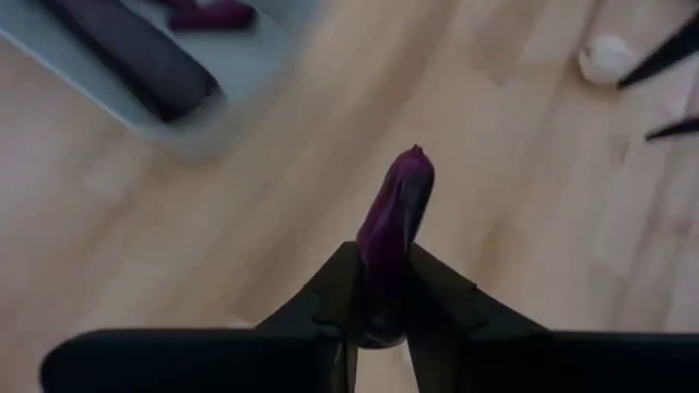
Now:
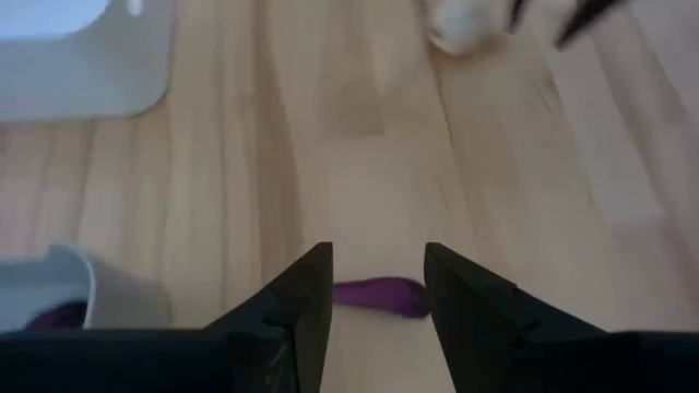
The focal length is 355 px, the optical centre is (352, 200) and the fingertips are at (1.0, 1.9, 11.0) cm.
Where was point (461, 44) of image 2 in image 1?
[597, 74]
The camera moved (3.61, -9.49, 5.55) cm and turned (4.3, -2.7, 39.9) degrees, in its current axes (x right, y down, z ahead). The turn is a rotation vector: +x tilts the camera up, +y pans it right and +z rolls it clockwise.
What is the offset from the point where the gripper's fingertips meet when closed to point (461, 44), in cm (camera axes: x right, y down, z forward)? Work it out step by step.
Same point in image 1: (597, 74)
Lens distortion: small
Without the rotation = (597, 74) rotated by (-4.3, 2.7, -39.9) degrees = (482, -32)
Parallax in y = -32 − 44 = -76 px
Pixels from centre = -32 − 200 = -232 px
Depth = (focal length × move down − pixels from centre × move ahead) / parallax = (355 × (-9.49) − (-232) × 5.55) / (-76) = (-3368.95 − (-1287.6)) / (-76) = -2081.35 / (-76) = 27.4 cm
Right of the camera ≈ 8.5 cm
Down from the camera ≈ -12.2 cm
From the fingertips = (right, down, depth) − fingertips = (8.5, -12.2, 27.4) − (1.0, 1.9, 11.0) = (7.5, -14.1, 16.4) cm
Between the fingers? no
